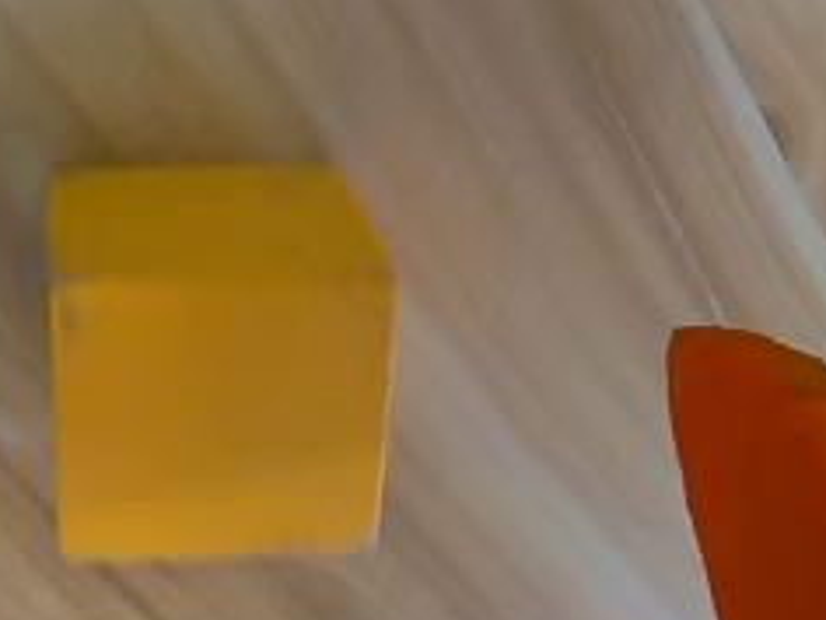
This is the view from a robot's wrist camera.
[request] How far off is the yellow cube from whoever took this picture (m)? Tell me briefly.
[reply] 0.158 meters, roughly.
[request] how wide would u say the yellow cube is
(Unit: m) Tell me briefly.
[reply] 0.040 meters, roughly.
